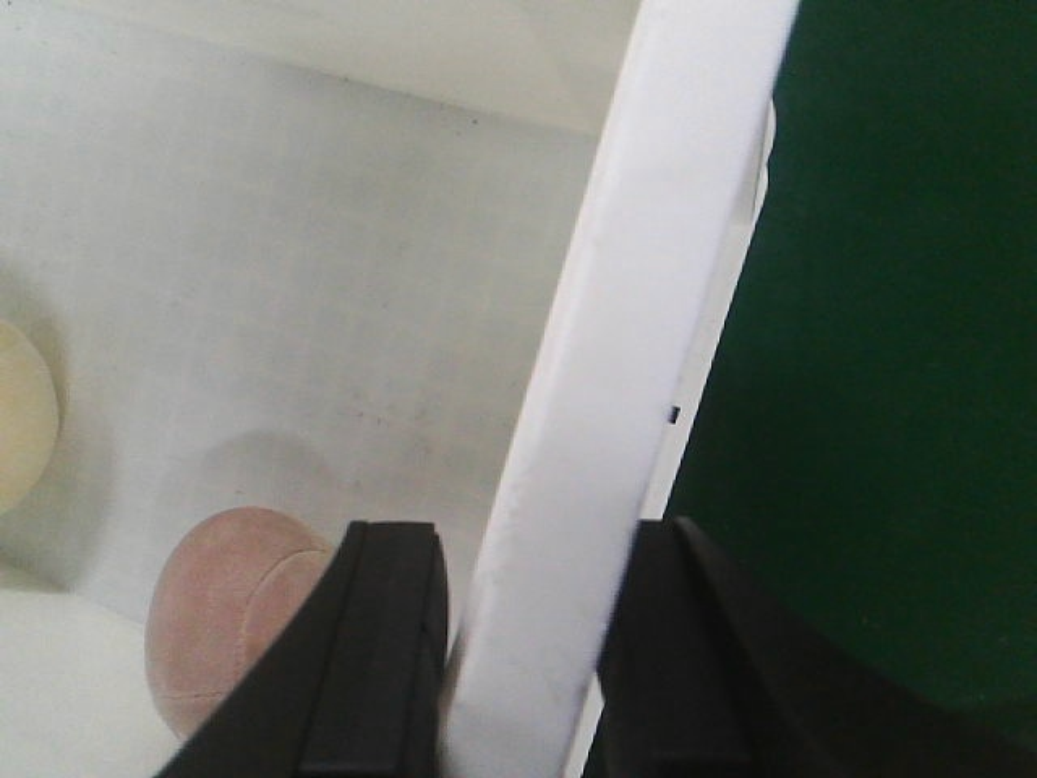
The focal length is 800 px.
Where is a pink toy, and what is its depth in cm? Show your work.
Position in the image: (226, 616)
Edges: (150, 689), (286, 515)
Apparent size = sqrt((286 - 150)**2 + (689 - 515)**2) = 221 px
True size ~ 7.6 cm
Depth = focal length * true size / apparent size = 800 * 7.6 / 221 = 27.5 cm
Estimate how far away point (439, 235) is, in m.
0.328
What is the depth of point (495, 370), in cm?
32.1
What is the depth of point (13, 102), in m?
0.382
